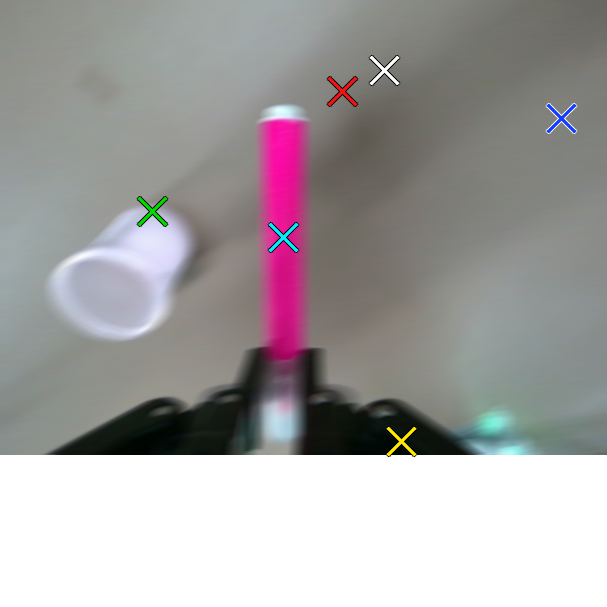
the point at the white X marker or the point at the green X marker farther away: point at the green X marker
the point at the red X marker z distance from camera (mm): 321
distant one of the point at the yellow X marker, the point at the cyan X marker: point at the cyan X marker
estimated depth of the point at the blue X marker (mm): 337
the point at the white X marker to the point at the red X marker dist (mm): 39
